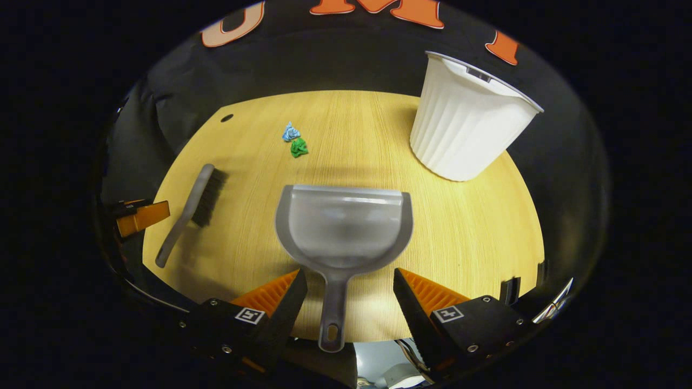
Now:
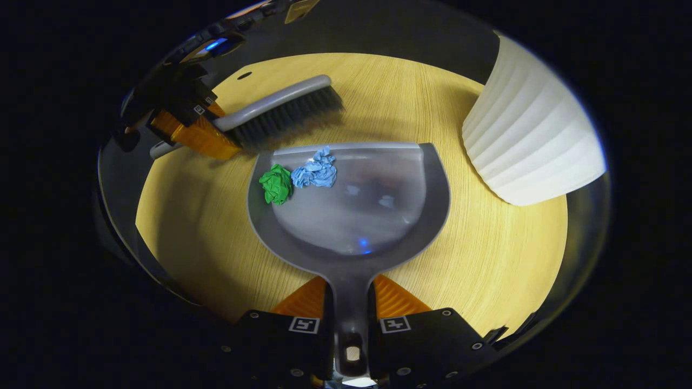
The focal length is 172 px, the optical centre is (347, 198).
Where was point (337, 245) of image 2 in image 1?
[348, 227]
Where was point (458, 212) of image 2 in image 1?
[420, 196]
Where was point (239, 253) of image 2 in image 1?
[272, 254]
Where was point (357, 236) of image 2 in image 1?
[360, 219]
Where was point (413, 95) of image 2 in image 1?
[372, 124]
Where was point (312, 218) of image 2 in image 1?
[326, 214]
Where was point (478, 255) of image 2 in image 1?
[446, 218]
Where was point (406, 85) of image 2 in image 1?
[365, 115]
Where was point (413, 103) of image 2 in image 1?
[373, 130]
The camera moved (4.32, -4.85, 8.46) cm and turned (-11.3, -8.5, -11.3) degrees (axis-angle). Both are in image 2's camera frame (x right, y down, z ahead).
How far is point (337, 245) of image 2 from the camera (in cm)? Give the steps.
Match in image 1: (348, 227)
Lens distortion: too large to triangulate
Depth by eye ≈ 16.1 cm
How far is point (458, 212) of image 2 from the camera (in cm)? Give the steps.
Match in image 1: (420, 196)
Lens distortion: too large to triangulate
Depth by eye ≈ 16.3 cm
